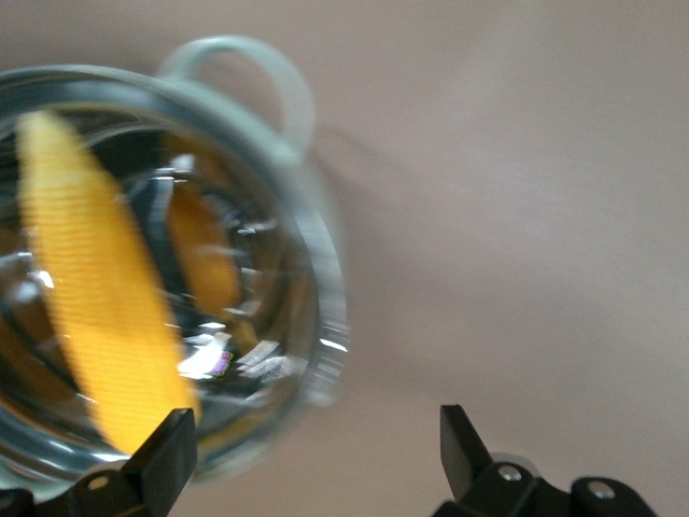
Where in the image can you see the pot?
(314,268)

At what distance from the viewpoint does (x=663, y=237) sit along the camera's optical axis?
0.352 meters

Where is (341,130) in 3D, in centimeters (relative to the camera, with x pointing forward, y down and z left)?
(32.2, -10.0, 0.4)

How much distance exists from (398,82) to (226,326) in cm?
23.0

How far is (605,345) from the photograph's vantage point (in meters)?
0.381

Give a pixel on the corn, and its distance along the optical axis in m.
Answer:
(98, 292), 0.199 m

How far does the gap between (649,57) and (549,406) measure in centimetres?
30.9

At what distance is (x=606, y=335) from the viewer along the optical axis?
14.90 inches

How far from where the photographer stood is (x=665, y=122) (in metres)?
0.325

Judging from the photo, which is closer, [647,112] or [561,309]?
[647,112]

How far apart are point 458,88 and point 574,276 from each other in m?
0.189

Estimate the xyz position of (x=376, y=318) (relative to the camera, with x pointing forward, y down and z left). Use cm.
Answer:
(36.8, 5.1, -2.6)

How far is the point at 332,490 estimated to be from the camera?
421 millimetres

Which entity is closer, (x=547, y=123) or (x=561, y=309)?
(x=547, y=123)

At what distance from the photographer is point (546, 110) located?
32.1cm

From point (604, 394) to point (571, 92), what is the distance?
281mm

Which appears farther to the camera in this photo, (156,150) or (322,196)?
(322,196)

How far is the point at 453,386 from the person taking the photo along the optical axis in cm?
38.9

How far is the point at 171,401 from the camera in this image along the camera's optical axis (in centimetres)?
22.2
